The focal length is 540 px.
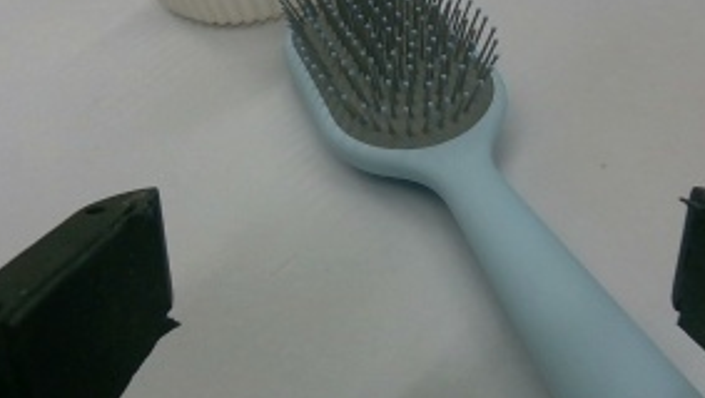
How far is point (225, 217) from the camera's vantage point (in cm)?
20.2

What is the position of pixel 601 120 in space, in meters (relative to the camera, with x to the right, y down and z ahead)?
(0.098, -0.031, 0.207)

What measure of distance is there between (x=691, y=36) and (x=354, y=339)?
20.1cm

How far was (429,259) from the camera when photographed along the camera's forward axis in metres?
0.18

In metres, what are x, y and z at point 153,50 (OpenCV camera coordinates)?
(-0.102, -0.076, 0.277)

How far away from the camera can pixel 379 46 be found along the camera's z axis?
0.20 m

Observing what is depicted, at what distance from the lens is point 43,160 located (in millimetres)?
236

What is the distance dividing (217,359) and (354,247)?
5.6cm

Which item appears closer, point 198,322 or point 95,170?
point 198,322

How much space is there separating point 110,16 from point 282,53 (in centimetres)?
11.5

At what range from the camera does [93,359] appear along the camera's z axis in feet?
0.24

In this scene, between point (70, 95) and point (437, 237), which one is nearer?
point (437, 237)

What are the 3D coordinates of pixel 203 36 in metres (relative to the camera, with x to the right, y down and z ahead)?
(-0.077, -0.084, 0.278)

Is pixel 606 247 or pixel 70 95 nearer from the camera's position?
pixel 606 247

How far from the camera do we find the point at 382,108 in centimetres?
19.0

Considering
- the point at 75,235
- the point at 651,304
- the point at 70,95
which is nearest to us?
the point at 75,235

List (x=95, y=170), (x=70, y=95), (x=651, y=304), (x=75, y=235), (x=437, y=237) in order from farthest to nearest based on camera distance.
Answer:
(x=70, y=95)
(x=95, y=170)
(x=437, y=237)
(x=651, y=304)
(x=75, y=235)

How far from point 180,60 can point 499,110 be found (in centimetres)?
16.1

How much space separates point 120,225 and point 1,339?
24mm

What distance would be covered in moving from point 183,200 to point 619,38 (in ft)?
0.66

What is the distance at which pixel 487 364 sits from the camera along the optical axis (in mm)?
156

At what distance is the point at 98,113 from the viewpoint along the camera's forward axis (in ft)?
0.82

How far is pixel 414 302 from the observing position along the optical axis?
0.17 metres
